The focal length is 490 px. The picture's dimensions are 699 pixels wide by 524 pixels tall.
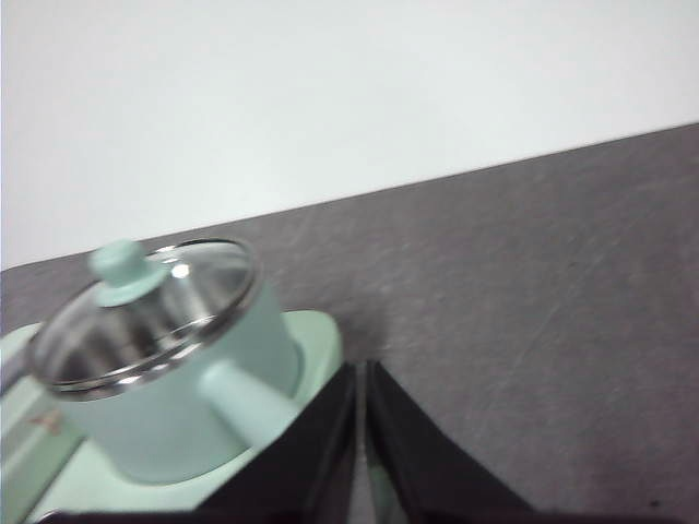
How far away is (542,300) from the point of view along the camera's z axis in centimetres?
44.2

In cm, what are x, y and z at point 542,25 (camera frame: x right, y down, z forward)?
(23.0, -29.4, 61.9)

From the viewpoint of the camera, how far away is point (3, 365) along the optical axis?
356 mm

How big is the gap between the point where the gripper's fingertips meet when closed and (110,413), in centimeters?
21.6

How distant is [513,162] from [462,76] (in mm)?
143

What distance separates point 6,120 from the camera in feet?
2.690

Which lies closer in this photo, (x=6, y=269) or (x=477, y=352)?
(x=477, y=352)

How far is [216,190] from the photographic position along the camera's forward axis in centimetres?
82.7

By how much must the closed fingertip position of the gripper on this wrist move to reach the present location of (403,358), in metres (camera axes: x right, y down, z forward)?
(0.039, 0.056, 0.306)

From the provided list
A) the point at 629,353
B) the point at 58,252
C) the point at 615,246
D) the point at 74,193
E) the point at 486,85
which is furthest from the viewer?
the point at 58,252

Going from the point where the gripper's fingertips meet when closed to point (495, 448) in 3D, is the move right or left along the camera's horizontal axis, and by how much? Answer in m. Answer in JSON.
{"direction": "right", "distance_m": 0.091}

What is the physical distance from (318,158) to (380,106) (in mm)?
127

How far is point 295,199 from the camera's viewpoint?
808 mm

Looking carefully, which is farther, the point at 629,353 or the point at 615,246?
the point at 615,246

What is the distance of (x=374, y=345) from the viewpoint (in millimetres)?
456

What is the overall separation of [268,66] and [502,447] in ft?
1.954

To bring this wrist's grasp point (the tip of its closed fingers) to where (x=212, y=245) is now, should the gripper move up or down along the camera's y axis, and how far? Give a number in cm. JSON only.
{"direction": "up", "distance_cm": 4.1}

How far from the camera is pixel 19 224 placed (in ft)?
3.059

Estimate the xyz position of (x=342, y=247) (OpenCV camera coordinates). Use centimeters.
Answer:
(-2.1, -1.7, 64.2)

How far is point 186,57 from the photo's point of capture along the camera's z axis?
2.367 ft

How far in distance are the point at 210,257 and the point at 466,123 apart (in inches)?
18.07

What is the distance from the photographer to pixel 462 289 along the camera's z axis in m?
0.489

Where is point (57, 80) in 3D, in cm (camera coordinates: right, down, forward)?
(-46.9, -28.2, 77.0)

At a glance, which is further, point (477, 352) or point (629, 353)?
point (477, 352)

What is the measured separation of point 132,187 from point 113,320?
0.566 meters

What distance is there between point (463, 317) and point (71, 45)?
706mm

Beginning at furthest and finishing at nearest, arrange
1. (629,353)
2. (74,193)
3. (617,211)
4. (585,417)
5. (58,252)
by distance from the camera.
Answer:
(58,252), (74,193), (617,211), (629,353), (585,417)
